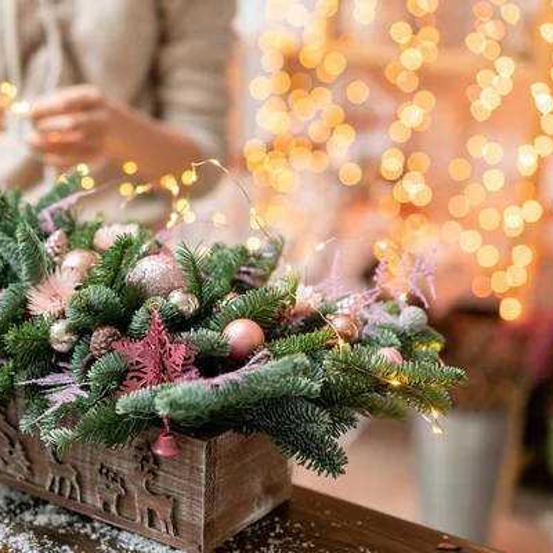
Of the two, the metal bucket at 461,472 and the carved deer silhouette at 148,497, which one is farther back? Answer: The metal bucket
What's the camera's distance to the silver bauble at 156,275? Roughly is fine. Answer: About 128 centimetres
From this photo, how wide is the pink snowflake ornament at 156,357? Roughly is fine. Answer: About 7 centimetres
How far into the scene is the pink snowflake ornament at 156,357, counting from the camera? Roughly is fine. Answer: About 121 centimetres
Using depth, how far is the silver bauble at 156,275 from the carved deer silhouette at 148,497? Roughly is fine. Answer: About 20 centimetres
